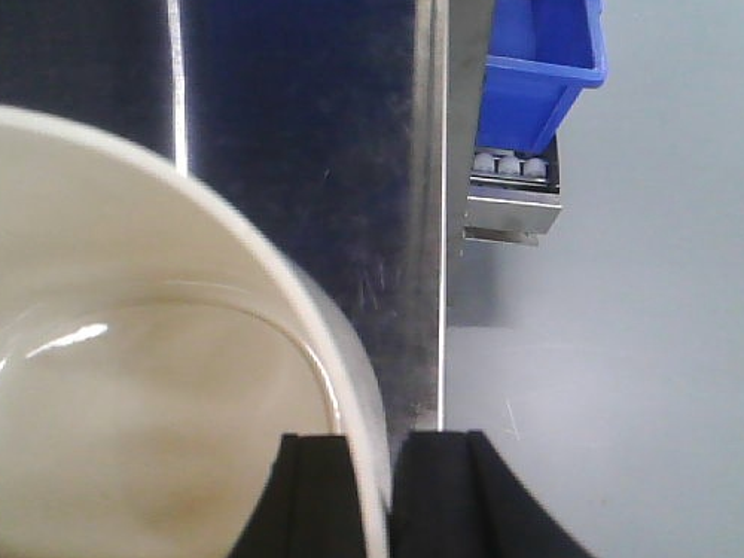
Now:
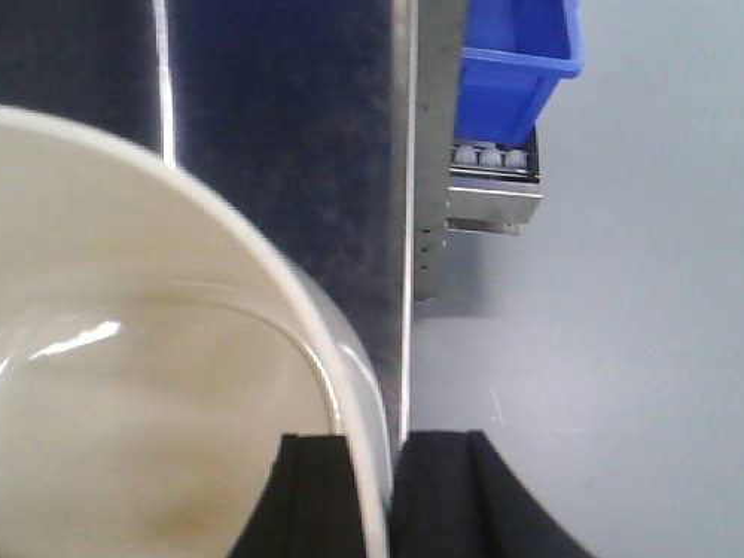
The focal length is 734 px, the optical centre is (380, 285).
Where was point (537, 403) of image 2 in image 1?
[553, 416]
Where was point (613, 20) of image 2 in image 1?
[635, 25]
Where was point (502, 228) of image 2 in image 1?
[520, 238]
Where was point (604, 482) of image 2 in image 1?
[620, 499]
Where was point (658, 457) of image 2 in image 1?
[675, 474]
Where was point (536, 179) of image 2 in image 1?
[556, 189]
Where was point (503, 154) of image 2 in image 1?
[522, 162]
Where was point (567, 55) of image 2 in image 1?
[590, 64]
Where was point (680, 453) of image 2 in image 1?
[698, 470]
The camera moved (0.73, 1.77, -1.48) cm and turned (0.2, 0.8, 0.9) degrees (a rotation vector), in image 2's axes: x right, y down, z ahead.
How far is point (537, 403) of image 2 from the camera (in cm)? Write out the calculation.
In image 1: (553, 416)
Lens distortion: small
Without the rotation = (553, 416) rotated by (-0.2, -0.8, -0.9) degrees = (544, 416)
Parallax in y = 416 - 403 = 13 px
Pixels from centre = 416 - 285 = 131 px
Depth = (focal length · move down - pixels from centre · move ahead) / parallax = (734 · 1.77 - 131 · (-1.48)) / 13 = (1299.18 - (-193.88)) / 13 = 1493.06 / 13 = 114.9 cm
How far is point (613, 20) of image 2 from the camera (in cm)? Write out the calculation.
In image 1: (635, 25)
Lens distortion: small
Without the rotation = (635, 25) rotated by (-0.2, -0.8, -0.9) degrees = (619, 25)
Parallax in x = 619 - 613 = 6 px, too small to triangulate
Depth ≈ 158.6 cm
